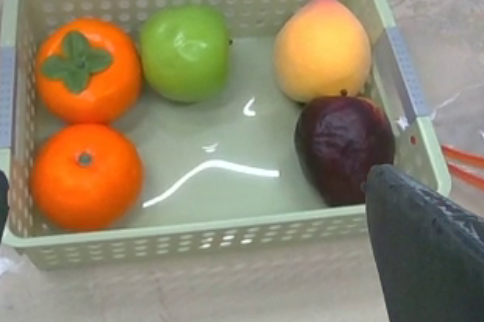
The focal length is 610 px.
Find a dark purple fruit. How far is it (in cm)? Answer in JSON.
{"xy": [344, 138], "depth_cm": 42.7}
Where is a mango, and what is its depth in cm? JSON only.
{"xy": [323, 44], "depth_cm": 45.9}
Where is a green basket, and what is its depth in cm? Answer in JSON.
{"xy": [227, 188], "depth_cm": 46.8}
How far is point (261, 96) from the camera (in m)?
0.516
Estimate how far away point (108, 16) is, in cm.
49.5
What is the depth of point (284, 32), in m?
0.482
